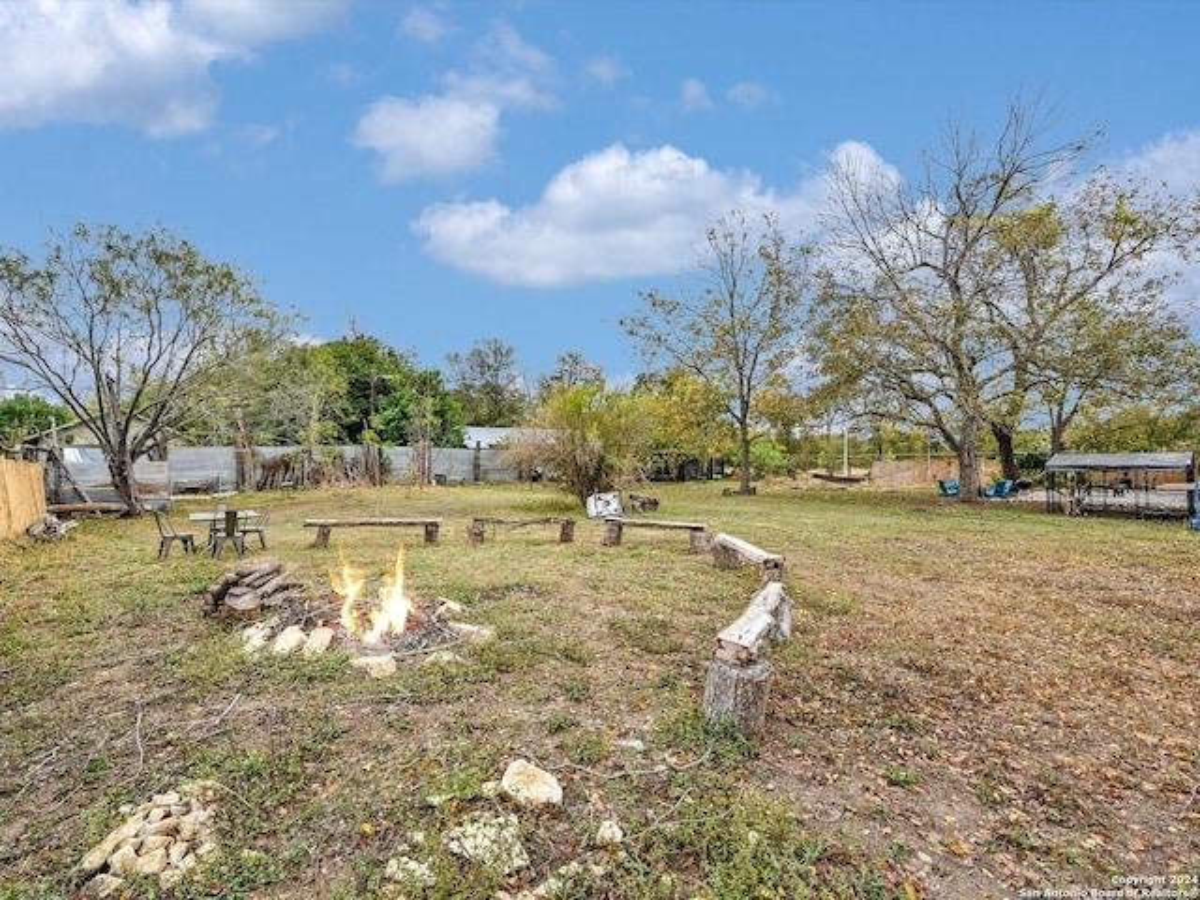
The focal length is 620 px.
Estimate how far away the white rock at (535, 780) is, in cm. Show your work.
Endpoints: (503, 772), (562, 802)
Physical size ≈ 27.4 cm
Size in pixels = sqrt((562 - 503)^2 + (802 - 772)^2) = 66 px
Distance = focal length * physical size / size in pixels = 620 * 27.4 / 66 = 257.4 cm
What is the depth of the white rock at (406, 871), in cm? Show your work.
Endpoints: (385, 866), (436, 880)
Physical size ≈ 18.4 cm
Size in pixels = sqrt((436 - 385)^2 + (880 - 866)^2) = 53 px
Distance = focal length * physical size / size in pixels = 620 * 18.4 / 53 = 215.2 cm
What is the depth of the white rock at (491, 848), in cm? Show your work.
Endpoints: (442, 843), (523, 843)
Physical size ≈ 29.5 cm
Size in pixels = 523 - 442 = 81 px
Distance = focal length * physical size / size in pixels = 620 * 29.5 / 81 = 225.8 cm
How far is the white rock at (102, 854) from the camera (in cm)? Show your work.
Endpoints: (82, 871), (121, 833)
Physical size ≈ 20.0 cm
Size in pixels = sqrt((121 - 82)^2 + (871 - 833)^2) = 54 px
Distance = focal length * physical size / size in pixels = 620 * 20.0 / 54 = 229.6 cm
